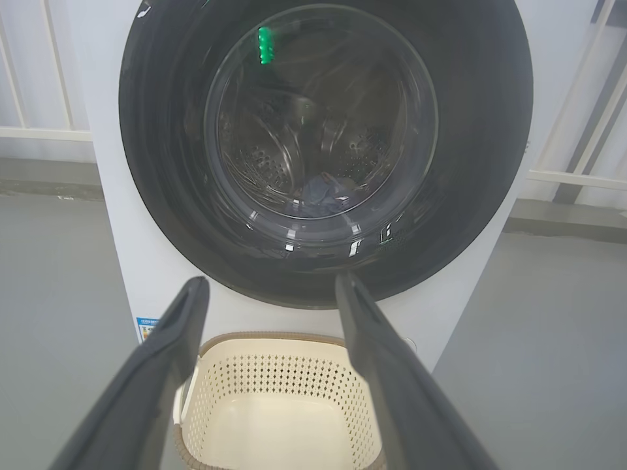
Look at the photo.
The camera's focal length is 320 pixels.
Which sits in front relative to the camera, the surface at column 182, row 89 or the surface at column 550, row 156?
the surface at column 182, row 89
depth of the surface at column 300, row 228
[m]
0.474 m
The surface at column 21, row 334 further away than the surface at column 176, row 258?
yes
